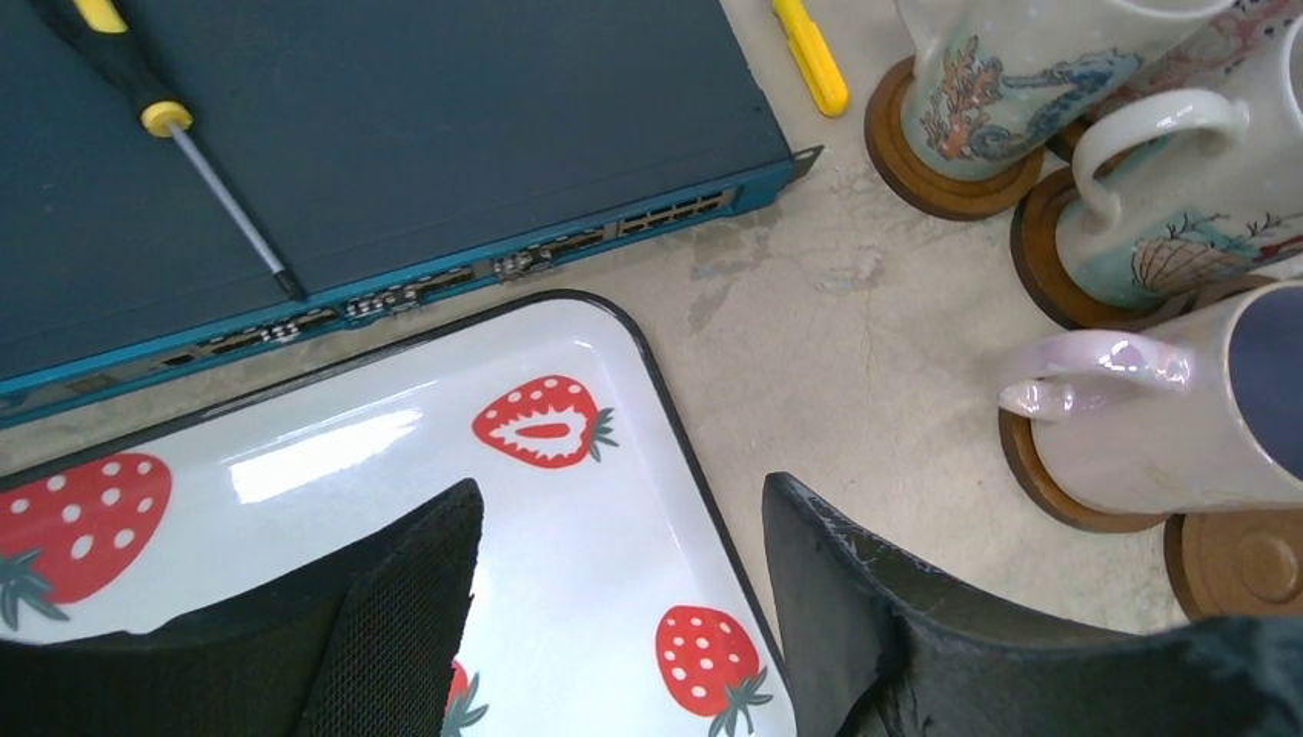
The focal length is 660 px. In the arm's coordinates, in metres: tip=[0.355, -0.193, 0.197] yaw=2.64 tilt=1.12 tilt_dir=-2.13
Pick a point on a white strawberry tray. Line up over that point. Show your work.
White strawberry tray: at (616, 644)
Where the gripper would land: (600, 530)
Gap right in the image ≈ 0.009 m
Gap up in the image ≈ -0.051 m
Image right, in the arm's axes = (cos(yaw), sin(yaw)) = (cos(2.64), sin(2.64)) = (-0.877, 0.481)
Image up, in the arm's axes = (-sin(yaw), cos(yaw)) = (-0.481, -0.877)
Move = gap right · image right + gap up · image up = 0.009 · (-0.877, 0.481) + (-0.051) · (-0.481, -0.877) = (0.017, 0.049) m
Goal = tip + move = (0.355, -0.193) + (0.017, 0.049) = (0.372, -0.144) m
Distance to move = √(0.017² + 0.049²) = 0.052 m
Lined up already (within 0.02 m)? 0.052 ≥ 0.02, so no
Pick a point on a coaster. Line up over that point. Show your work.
Coaster: at (947, 198)
Where the gripper would land: (600, 530)
Gap right in the image ≈ 0.193 m
Gap up in the image ≈ 0.185 m
Image right, in the arm's axes = (cos(yaw), sin(yaw)) = (cos(2.64), sin(2.64)) = (-0.877, 0.481)
Image up, in the arm's axes = (-sin(yaw), cos(yaw)) = (-0.481, -0.877)
Move = gap right · image right + gap up · image up = 0.193 · (-0.877, 0.481) + 0.185 · (-0.481, -0.877) = (-0.258, -0.069) m
Goal = tip + move = (0.355, -0.193) + (-0.258, -0.069) = (0.097, -0.262) m
Distance to move = √((-0.258)² + (-0.069)²) = 0.267 m
Lined up already (within 0.02 m)? 0.267 ≥ 0.02, so no
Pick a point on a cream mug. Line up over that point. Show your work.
Cream mug: at (1186, 218)
Where the gripper would land: (600, 530)
Gap right in the image ≈ 0.259 m
Gap up in the image ≈ 0.134 m
Image right, in the arm's axes = (cos(yaw), sin(yaw)) = (cos(2.64), sin(2.64)) = (-0.877, 0.481)
Image up, in the arm's axes = (-sin(yaw), cos(yaw)) = (-0.481, -0.877)
Move = gap right · image right + gap up · image up = 0.259 · (-0.877, 0.481) + 0.134 · (-0.481, -0.877) = (-0.292, 0.007) m
Goal = tip + move = (0.355, -0.193) + (-0.292, 0.007) = (0.063, -0.186) m
Distance to move = √((-0.292)² + 0.007²) = 0.292 m
Lined up already (within 0.02 m)? 0.292 ≥ 0.02, so no
